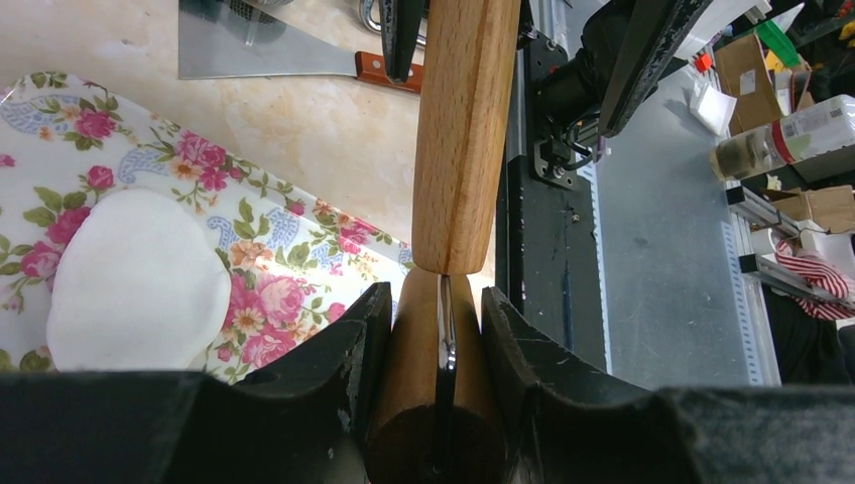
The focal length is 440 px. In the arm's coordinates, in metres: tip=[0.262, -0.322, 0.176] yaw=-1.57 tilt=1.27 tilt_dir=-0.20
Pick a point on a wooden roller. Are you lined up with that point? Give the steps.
Wooden roller: at (470, 47)
Where the gripper would land if it went straight down: (434, 298)
Error right in the image ~ -0.024 m, ignoring height (the point only appears right of the landing spot because of the viewpoint)
Error up in the image ~ 0.052 m
Image right, in the arm's axes = (cos(yaw), sin(yaw)) = (cos(-1.57), sin(-1.57)) = (0.001, -1.000)
Image up, in the arm's axes = (-sin(yaw), cos(yaw)) = (1.000, 0.001)
Move = error right * image right + error up * image up = -0.024 * (0.001, -1.000) + 0.052 * (1.000, 0.001) = (0.052, 0.024) m
Target = tip + move = (0.262, -0.322) + (0.052, 0.024) = (0.314, -0.298) m
Length of the move = sqrt(0.052**2 + 0.024**2) = 0.057 m
Lined up (within 0.02 m)? 0.057 >= 0.02, so no
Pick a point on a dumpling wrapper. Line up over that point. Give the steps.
Dumpling wrapper: at (140, 284)
Where the gripper would land if it went straight down: (434, 298)
Error right in the image ~ -0.090 m
Error up in the image ~ 0.022 m
Image right, in the arm's axes = (cos(yaw), sin(yaw)) = (cos(-1.57), sin(-1.57)) = (0.001, -1.000)
Image up, in the arm's axes = (-sin(yaw), cos(yaw)) = (1.000, 0.001)
Move = error right * image right + error up * image up = -0.090 * (0.001, -1.000) + 0.022 * (1.000, 0.001) = (0.022, 0.090) m
Target = tip + move = (0.262, -0.322) + (0.022, 0.090) = (0.284, -0.232) m
Length of the move = sqrt(0.022**2 + 0.090**2) = 0.093 m
Lined up before the move (within 0.02 m)? 0.093 >= 0.02, so no
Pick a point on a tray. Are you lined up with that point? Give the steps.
Tray: at (87, 146)
Where the gripper would land if it went straight down: (434, 298)
Error right in the image ~ -0.130 m
Error up in the image ~ 0.097 m
Image right, in the arm's axes = (cos(yaw), sin(yaw)) = (cos(-1.57), sin(-1.57)) = (0.001, -1.000)
Image up, in the arm's axes = (-sin(yaw), cos(yaw)) = (1.000, 0.001)
Move = error right * image right + error up * image up = -0.130 * (0.001, -1.000) + 0.097 * (1.000, 0.001) = (0.097, 0.130) m
Target = tip + move = (0.262, -0.322) + (0.097, 0.130) = (0.359, -0.192) m
Length of the move = sqrt(0.097**2 + 0.130**2) = 0.162 m
Lined up (within 0.02 m)? 0.162 >= 0.02, so no
